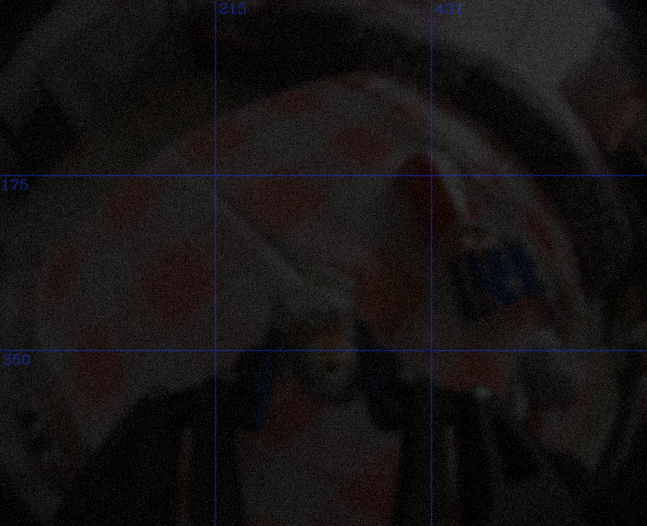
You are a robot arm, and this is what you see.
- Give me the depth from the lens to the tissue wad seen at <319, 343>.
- About 0.093 metres
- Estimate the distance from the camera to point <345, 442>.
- About 0.139 metres
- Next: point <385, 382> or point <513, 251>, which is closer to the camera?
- Point <385, 382>
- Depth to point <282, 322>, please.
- About 0.098 metres
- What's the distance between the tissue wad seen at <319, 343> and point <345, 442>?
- About 0.102 metres
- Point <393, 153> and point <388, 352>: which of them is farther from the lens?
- Point <393, 153>
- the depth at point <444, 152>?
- About 0.245 metres
